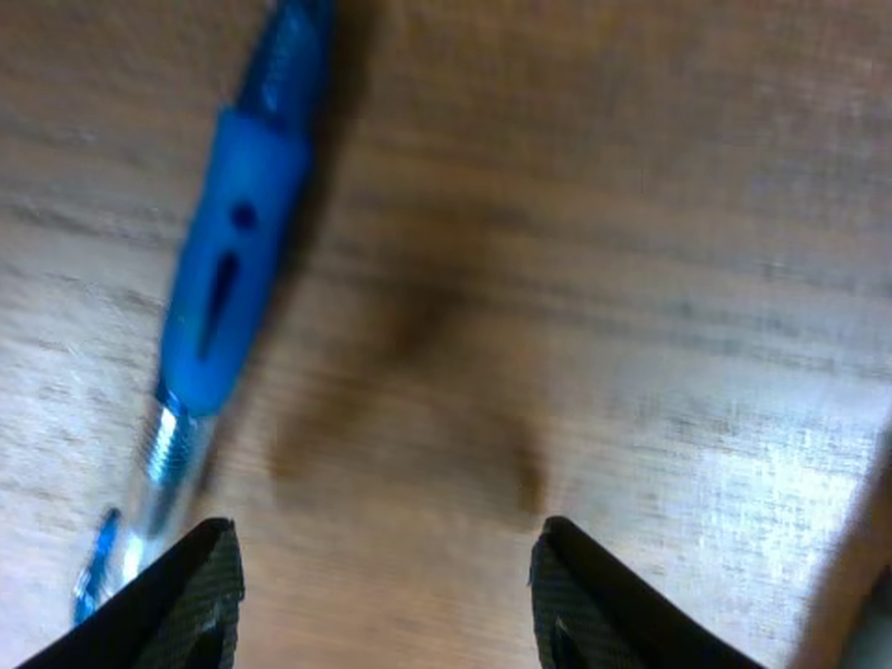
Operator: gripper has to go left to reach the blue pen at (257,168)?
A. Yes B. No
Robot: A
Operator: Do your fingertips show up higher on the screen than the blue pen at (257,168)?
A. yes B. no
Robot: B
